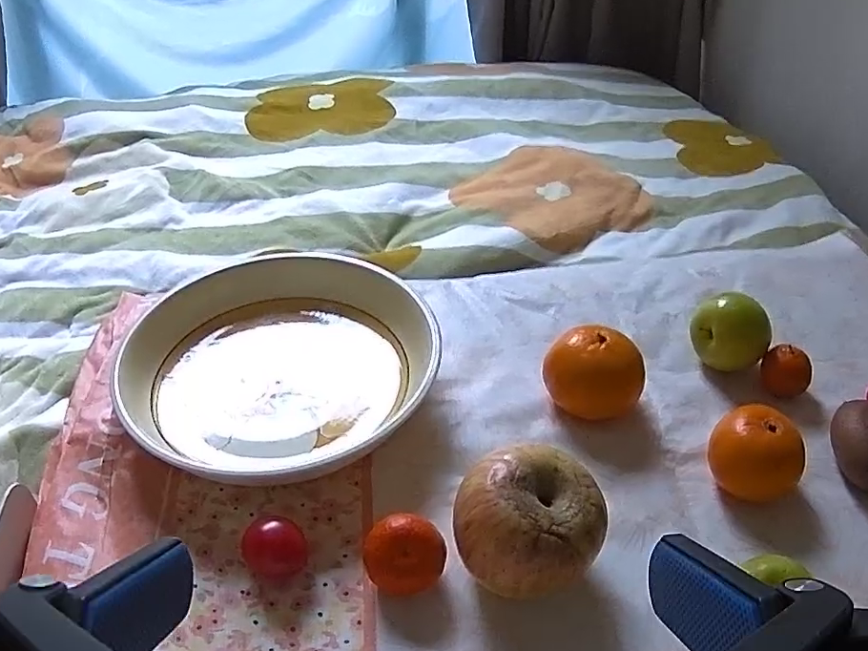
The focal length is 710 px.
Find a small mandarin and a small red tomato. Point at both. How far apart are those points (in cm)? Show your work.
Small mandarin: at (403, 555), depth ≈ 32.1 cm
Small red tomato: at (274, 547), depth ≈ 33.0 cm
Gap across the image ≈ 6.2 cm
Depth gap = 33.0 - 32.1 = 0.9 cm
Total distance = √(gap across the image² + depth gap²) = √(6.2² + 0.9²) = 6.3 cm
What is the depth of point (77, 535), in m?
0.35
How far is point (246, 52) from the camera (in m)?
1.52
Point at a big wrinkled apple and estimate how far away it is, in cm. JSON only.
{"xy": [529, 518], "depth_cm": 29.7}
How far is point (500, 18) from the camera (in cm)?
148.6
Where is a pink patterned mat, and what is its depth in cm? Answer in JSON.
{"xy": [281, 635], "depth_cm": 31.8}
